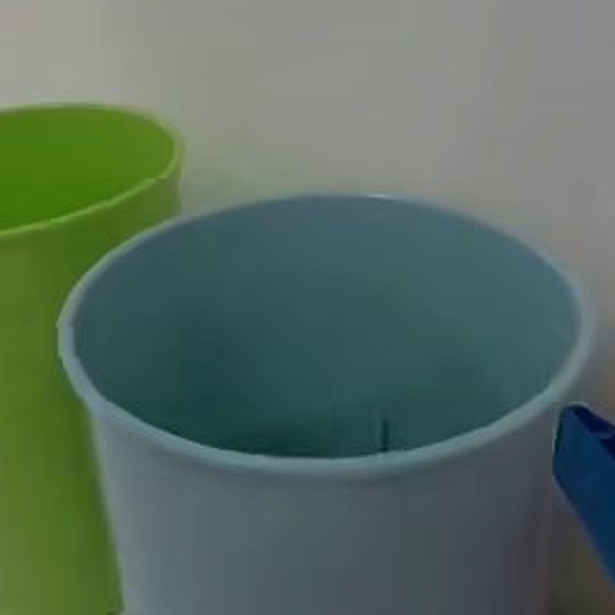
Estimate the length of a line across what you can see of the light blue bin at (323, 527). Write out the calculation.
Physical size ≈ 13.1 cm
Edges: (119, 558), (548, 558)
Size in pixels = 548 − 119 = 429 px
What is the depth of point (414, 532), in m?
0.231
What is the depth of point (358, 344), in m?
0.378
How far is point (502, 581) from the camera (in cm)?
25.4
